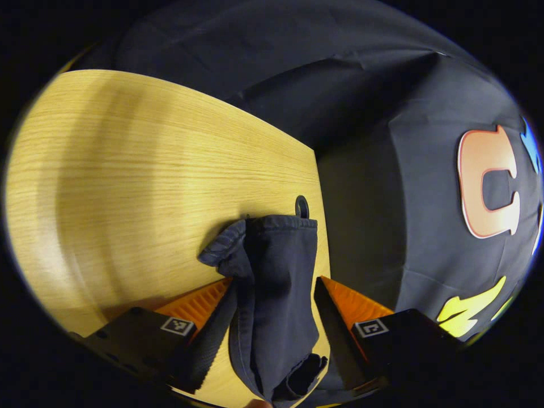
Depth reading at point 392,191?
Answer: Somewhere near 28.7 cm.
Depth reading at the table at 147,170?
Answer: Somewhere near 9.5 cm.
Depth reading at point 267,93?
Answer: Somewhere near 37.9 cm.
